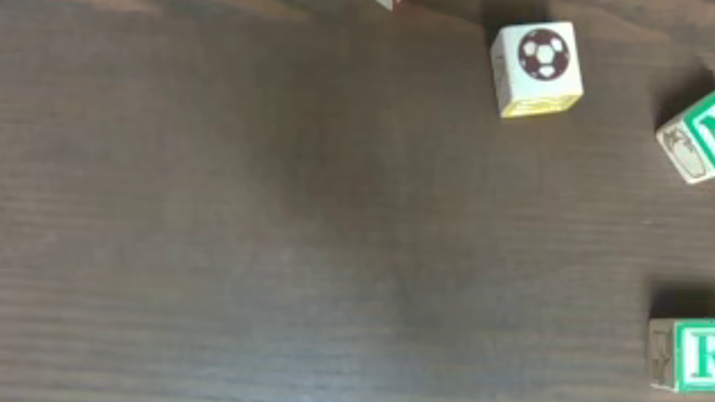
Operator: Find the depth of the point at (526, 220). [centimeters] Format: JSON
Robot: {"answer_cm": 31.2}
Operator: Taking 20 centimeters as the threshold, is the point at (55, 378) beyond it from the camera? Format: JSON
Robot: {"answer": true}
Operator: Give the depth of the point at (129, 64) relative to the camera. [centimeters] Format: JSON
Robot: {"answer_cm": 32.6}
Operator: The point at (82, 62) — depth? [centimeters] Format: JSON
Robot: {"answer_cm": 32.7}
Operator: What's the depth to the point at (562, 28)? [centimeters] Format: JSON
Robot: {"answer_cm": 29.0}
